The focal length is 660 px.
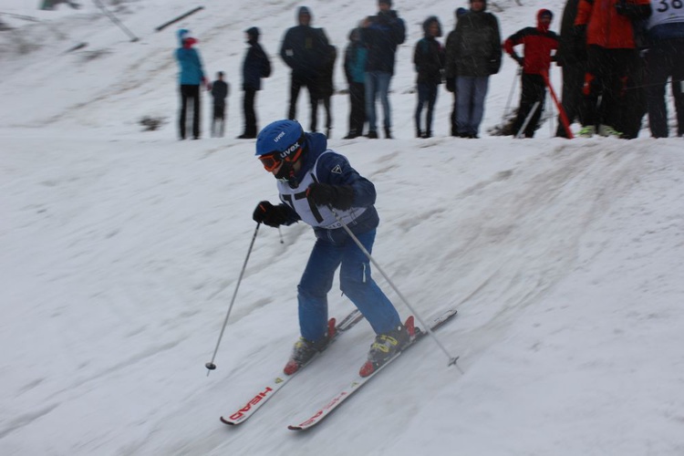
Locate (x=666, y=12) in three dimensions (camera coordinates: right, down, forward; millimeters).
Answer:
(3608, -2400, 7328)

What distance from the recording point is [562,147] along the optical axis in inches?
312

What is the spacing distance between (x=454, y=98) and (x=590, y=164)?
3254mm

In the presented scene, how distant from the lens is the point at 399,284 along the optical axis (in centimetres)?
624

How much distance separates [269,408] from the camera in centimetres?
485

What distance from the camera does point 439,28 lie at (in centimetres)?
990

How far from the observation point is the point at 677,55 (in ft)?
24.1

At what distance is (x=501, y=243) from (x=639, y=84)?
3301 millimetres

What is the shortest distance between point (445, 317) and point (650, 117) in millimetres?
4371

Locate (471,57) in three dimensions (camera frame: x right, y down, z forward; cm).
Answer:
(177, -231, 895)

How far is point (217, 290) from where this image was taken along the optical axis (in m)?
6.85

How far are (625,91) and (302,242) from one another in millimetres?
4357

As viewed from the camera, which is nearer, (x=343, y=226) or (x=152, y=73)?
(x=343, y=226)

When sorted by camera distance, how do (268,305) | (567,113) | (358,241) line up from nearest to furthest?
1. (358,241)
2. (268,305)
3. (567,113)

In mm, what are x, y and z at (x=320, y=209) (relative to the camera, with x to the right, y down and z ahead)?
(-155, -135, 4770)

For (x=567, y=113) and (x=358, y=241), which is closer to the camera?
(x=358, y=241)

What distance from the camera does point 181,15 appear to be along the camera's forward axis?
82.8ft

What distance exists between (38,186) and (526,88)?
7627 millimetres

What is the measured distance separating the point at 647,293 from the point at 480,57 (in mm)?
5433

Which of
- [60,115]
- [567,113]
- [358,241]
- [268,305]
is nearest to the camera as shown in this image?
[358,241]

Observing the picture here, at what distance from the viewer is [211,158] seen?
10227 mm

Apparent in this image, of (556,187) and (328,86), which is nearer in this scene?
(556,187)

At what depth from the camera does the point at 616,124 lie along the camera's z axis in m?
8.43
